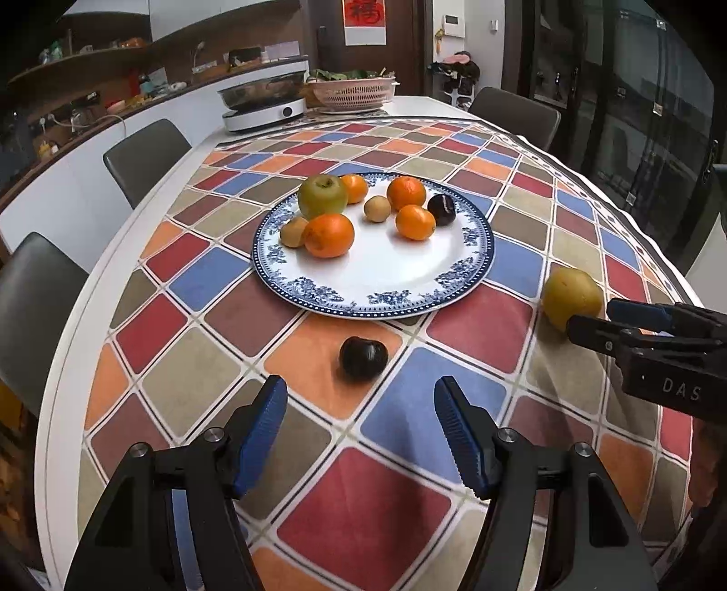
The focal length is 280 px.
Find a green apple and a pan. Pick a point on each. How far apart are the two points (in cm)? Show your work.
Green apple: at (321, 196), depth ≈ 23.0 cm
Pan: at (261, 91), depth ≈ 51.7 cm
Gap in the image plane ≈ 50.4 cm
Depth gap = 51.7 − 23.0 = 28.7 cm
Total distance = √(gap in the image plane² + depth gap²) = √(50.4² + 28.7²) = 58.0 cm
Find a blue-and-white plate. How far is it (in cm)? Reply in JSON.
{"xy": [391, 277], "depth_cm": 20.8}
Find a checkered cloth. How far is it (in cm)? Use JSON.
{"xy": [455, 500], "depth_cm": 11.3}
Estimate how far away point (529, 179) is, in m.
0.346
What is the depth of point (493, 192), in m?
0.307
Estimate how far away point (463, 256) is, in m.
0.213
